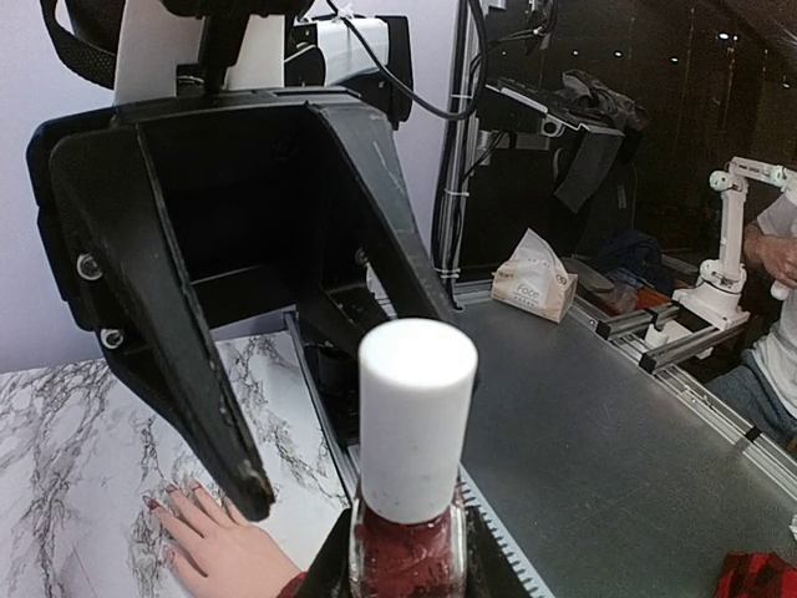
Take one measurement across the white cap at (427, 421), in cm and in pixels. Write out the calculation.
Actual size: about 1.4 cm
Endpoints: (360, 421), (466, 421)
Apparent size = 466 - 360 = 106 px
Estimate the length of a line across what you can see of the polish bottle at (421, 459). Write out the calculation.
Actual size: about 1.4 cm
Endpoints: (361, 457), (458, 461)
Apparent size = sqrt((458 - 361)^2 + (461 - 457)^2) = 97 px
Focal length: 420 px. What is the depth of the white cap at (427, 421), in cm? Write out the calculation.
Distance = focal length * actual size / apparent size = 420 * 1.4 / 106 = 5.5 cm
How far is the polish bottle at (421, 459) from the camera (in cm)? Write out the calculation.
Distance = focal length * actual size / apparent size = 420 * 1.4 / 97 = 6.1 cm
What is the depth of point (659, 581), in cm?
29.3
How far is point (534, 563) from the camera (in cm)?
32.6
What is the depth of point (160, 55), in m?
0.09
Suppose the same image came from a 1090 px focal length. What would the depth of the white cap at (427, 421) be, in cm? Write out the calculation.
Distance = focal length * actual size / apparent size = 1090 * 1.4 / 106 = 14.4 cm
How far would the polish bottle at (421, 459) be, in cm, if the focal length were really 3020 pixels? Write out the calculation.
Distance = focal length * actual size / apparent size = 3020 * 1.4 / 97 = 43.6 cm
